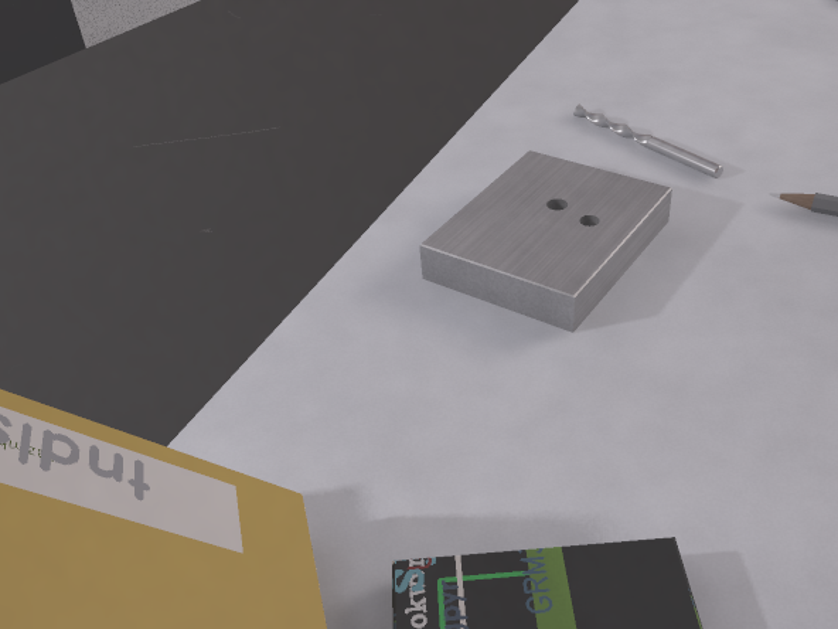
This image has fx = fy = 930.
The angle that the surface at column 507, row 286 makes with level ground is 90°.
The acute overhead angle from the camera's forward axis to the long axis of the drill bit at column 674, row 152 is 34°.
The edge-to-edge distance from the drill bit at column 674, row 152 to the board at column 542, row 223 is 36 mm.
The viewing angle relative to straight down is 52°.
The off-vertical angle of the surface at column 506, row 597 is 90°.
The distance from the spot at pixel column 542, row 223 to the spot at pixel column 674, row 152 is 87 mm.
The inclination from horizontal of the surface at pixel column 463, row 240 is 0°.
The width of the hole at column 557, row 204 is 8 mm.
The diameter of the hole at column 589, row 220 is 7 mm.
